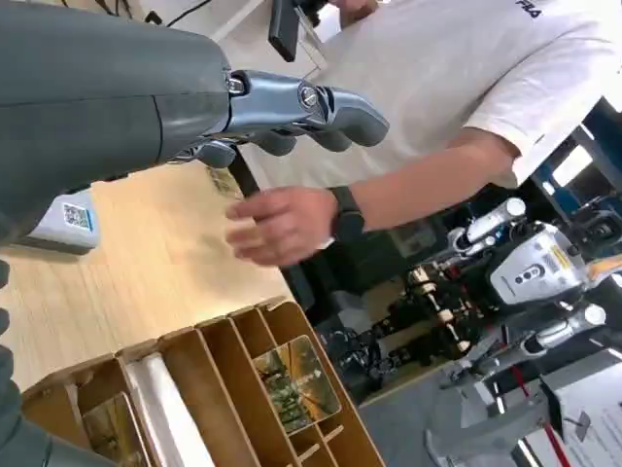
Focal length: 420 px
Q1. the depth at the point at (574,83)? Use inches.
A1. 25.0 inches.

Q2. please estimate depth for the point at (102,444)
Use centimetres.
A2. 18.7 centimetres.

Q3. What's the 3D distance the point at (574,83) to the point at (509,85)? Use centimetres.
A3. 8.8 centimetres.

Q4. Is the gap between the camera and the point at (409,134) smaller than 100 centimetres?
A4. Yes.

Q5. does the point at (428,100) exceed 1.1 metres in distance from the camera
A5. No.

